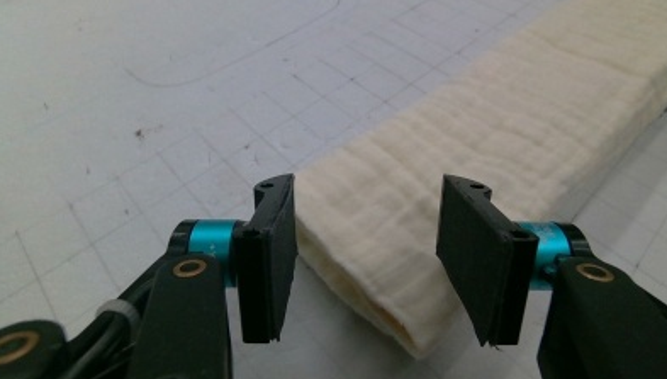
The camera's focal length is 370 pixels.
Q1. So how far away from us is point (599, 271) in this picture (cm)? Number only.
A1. 6.7

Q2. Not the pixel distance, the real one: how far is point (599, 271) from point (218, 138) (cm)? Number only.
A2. 14.9

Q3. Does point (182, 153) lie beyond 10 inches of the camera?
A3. No.

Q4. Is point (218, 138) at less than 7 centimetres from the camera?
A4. No.

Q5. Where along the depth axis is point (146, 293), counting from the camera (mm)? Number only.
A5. 67

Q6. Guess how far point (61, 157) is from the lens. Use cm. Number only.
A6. 16.3

